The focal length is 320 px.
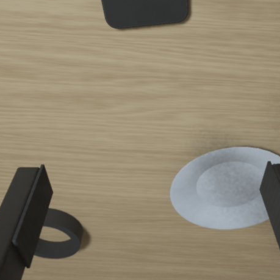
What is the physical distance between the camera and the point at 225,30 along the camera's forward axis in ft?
0.929

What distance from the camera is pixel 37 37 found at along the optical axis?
0.985ft

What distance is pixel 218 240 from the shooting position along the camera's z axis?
0.493 metres

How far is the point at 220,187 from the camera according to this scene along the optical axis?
0.409 m

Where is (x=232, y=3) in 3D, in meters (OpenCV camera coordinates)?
(0.078, -0.115, 0.268)

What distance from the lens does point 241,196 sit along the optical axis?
418mm

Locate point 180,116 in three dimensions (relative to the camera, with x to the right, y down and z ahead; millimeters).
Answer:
(45, -25, 346)

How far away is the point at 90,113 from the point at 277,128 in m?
0.208

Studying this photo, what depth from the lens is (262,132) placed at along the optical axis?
1.157 feet

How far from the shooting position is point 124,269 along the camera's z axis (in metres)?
0.567

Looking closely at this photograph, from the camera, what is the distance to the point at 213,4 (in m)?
0.270

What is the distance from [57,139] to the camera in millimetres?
378

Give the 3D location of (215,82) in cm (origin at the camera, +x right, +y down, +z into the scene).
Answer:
(7.6, -5.7, 31.7)

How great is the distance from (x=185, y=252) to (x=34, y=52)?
0.385 m

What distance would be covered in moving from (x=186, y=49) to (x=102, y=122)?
0.123 meters

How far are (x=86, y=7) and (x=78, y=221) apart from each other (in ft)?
1.023

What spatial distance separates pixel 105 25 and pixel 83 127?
0.121 m
